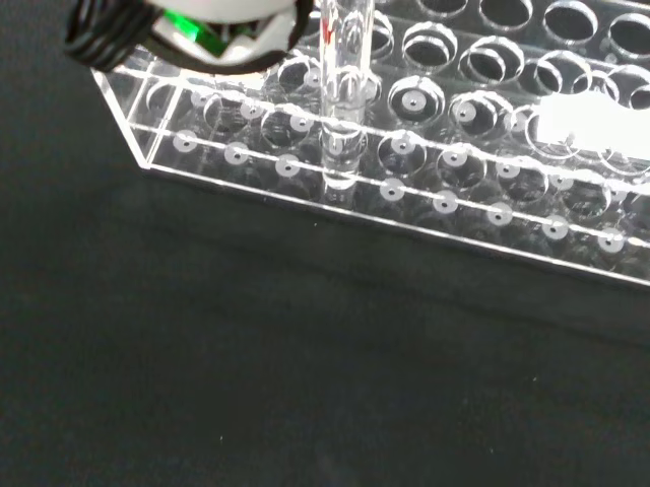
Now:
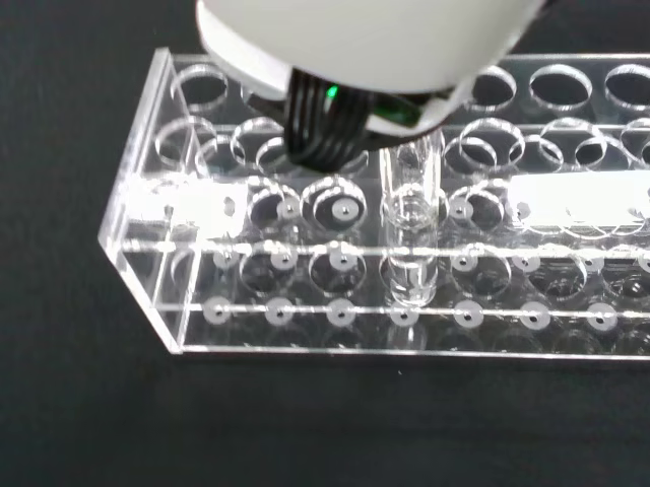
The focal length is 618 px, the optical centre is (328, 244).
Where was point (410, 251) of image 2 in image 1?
[339, 123]
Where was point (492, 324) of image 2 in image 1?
[414, 201]
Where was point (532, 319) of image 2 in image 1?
[444, 204]
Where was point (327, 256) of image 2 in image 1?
[287, 116]
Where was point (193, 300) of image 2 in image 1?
[168, 127]
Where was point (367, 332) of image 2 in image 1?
[308, 186]
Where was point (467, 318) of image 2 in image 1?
[391, 192]
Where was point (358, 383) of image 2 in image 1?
[290, 225]
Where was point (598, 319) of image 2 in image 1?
[497, 214]
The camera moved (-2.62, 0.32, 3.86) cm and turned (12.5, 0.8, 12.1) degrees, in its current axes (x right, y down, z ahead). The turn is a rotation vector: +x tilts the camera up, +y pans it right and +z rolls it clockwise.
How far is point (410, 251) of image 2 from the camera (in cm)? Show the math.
Match in image 1: (339, 123)
Lens distortion: small
With the camera's turn undone = (339, 123) rotated by (-12.5, -0.8, -12.1) degrees = (319, 260)
Disparity in x = 319 − 410 = -91 px
Pixels from centre = 319 − 328 = -9 px
Depth = (focal length × move right − pixels from centre × move ahead) ÷ disparity = (618 × (-2.62) − (-9) × 3.86) ÷ (-91) = (-1619.16 − (-34.74)) ÷ (-91) = -1584.42 ÷ (-91) = 17.4 cm
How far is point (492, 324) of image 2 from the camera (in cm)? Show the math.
Match in image 1: (414, 201)
Lens distortion: small
With the camera's turn undone = (414, 201) rotated by (-12.5, -0.8, -12.1) degrees = (409, 319)
Disparity in x = 409 − 492 = -83 px
Pixels from centre = 409 − 328 = 81 px
Depth = (focal length × move right − pixels from centre × move ahead) ÷ disparity = (618 × (-2.62) − 81 × 3.86) ÷ (-83) = (-1619.16 − 312.66) ÷ (-83) = -1931.82 ÷ (-83) = 23.3 cm
